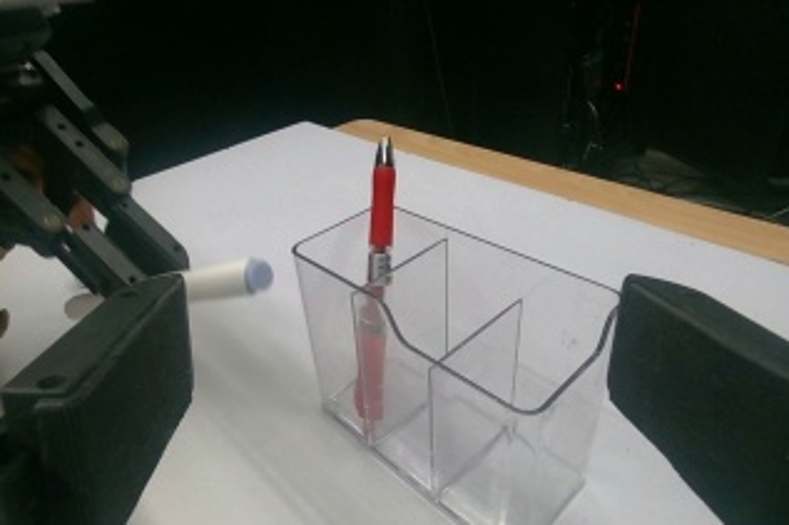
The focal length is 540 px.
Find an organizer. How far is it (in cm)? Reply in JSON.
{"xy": [461, 352], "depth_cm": 21.1}
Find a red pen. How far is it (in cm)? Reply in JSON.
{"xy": [382, 212], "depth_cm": 26.2}
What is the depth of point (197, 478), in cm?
26.5
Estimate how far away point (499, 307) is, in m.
0.244
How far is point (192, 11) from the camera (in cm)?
110.7
